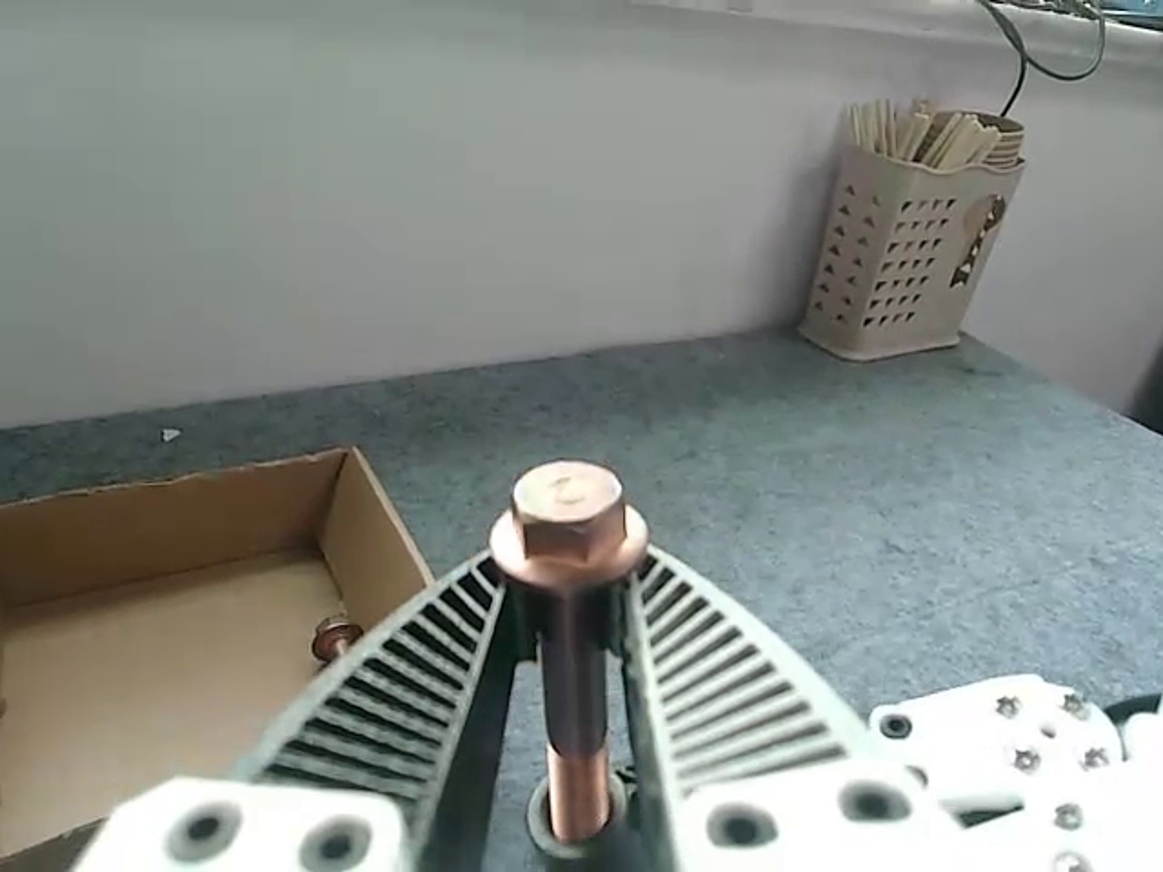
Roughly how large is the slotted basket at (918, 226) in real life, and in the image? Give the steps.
True span ≈ 15.4 cm
Edge pixels: (884, 357), (931, 170)
Span in pixels = √((931 - 884)² + (357 - 170)²) = 193 px
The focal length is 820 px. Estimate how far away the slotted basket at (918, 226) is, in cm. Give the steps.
Depth = focal length · true span / span in pixels = 820 · 15.4 / 193 = 65.4 cm
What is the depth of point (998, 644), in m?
0.400
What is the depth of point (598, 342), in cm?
61.7
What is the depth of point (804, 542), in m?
0.450
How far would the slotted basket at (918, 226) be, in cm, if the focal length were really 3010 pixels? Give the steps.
Depth = focal length · true span / span in pixels = 3010 · 15.4 / 193 = 240.2 cm
